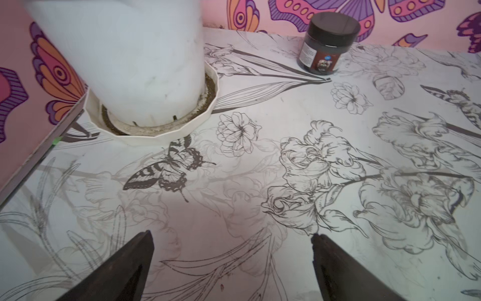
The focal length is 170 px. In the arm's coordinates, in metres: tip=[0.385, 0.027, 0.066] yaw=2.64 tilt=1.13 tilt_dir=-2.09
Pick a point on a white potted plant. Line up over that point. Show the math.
White potted plant: at (124, 65)
Spot straight below the gripper: (231, 257)
Offset right in the picture ≈ -0.090 m
Offset up in the picture ≈ 0.117 m
Picture right, in the arm's axes = (cos(yaw), sin(yaw)) = (cos(2.64), sin(2.64)) = (-0.877, 0.481)
Picture up, in the arm's axes = (-sin(yaw), cos(yaw)) = (-0.481, -0.877)
Move = offset right × picture right + offset up × picture up = -0.090 × (-0.877, 0.481) + 0.117 × (-0.481, -0.877) = (0.023, -0.146) m
Goal = tip + move = (0.385, 0.027) + (0.023, -0.146) = (0.408, -0.119) m
Length of the move = √(0.023² + (-0.146)²) = 0.148 m
Lined up already (within 0.02 m)? 0.148 ≥ 0.02, so no
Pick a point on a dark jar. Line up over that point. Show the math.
Dark jar: at (326, 44)
Spot straight below the gripper: (231, 257)
Offset right in the picture ≈ 0.133 m
Offset up in the picture ≈ 0.237 m
Picture right, in the arm's axes = (cos(yaw), sin(yaw)) = (cos(2.64), sin(2.64)) = (-0.877, 0.481)
Picture up, in the arm's axes = (-sin(yaw), cos(yaw)) = (-0.481, -0.877)
Move = offset right × picture right + offset up × picture up = 0.133 × (-0.877, 0.481) + 0.237 × (-0.481, -0.877) = (-0.231, -0.144) m
Goal = tip + move = (0.385, 0.027) + (-0.231, -0.144) = (0.154, -0.117) m
Length of the move = √((-0.231)² + (-0.144)²) = 0.272 m
Lined up already (within 0.02 m)? 0.272 ≥ 0.02, so no
